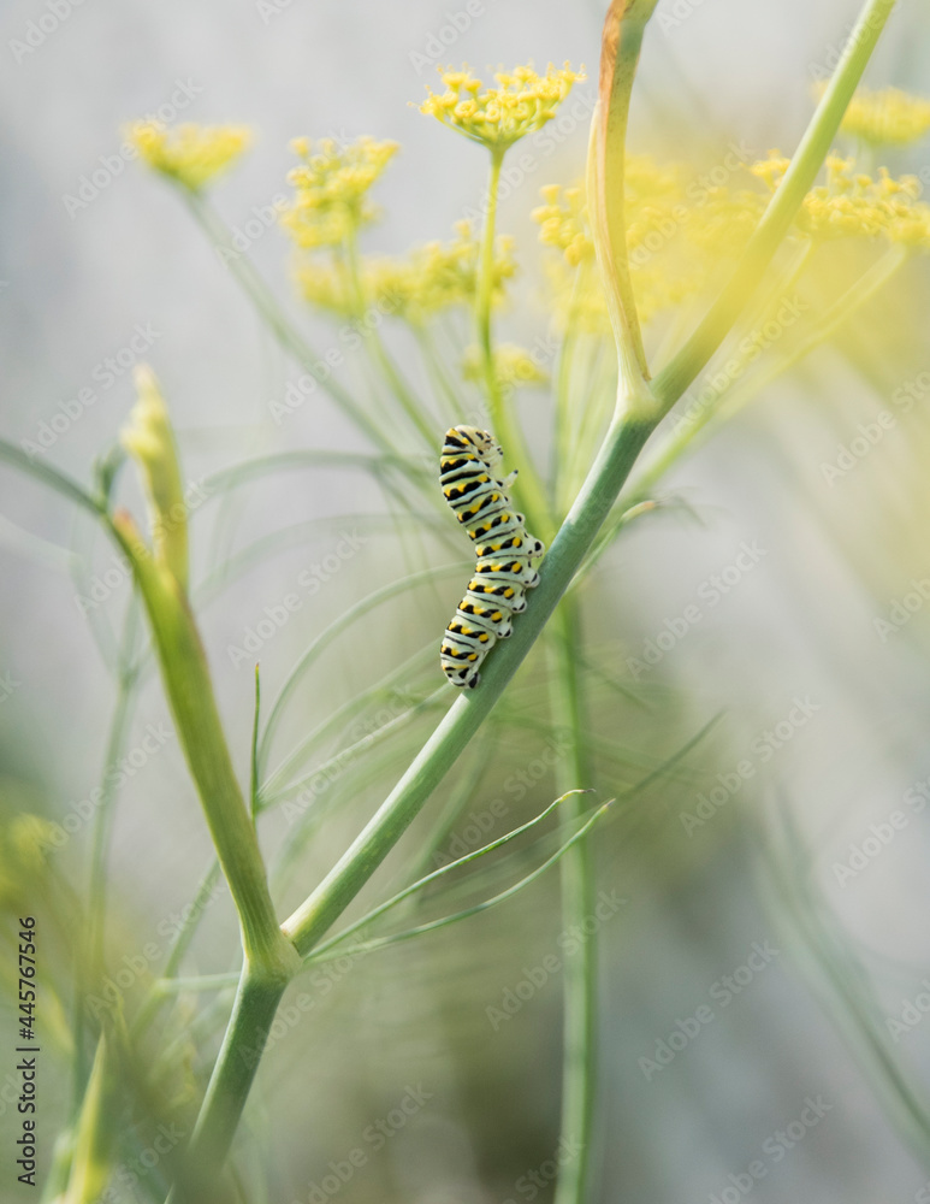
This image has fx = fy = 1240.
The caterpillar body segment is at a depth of 18 centimetres.
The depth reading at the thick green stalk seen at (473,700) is 15 centimetres.
